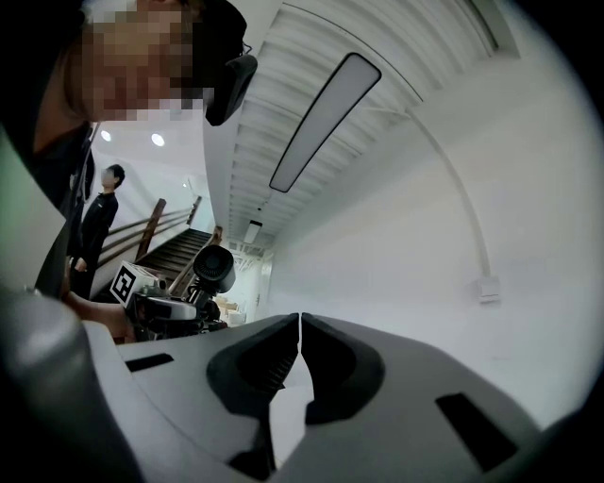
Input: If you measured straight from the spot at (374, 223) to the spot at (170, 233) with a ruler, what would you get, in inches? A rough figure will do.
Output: Around 185 inches
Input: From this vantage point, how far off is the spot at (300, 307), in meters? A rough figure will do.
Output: Around 1.53 meters
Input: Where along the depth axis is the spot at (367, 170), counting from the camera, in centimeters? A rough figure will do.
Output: Around 104 centimeters
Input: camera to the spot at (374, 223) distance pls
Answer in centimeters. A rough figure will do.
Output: Around 90 centimeters
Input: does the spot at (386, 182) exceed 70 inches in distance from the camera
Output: Nope
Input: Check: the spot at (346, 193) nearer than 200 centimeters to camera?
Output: Yep
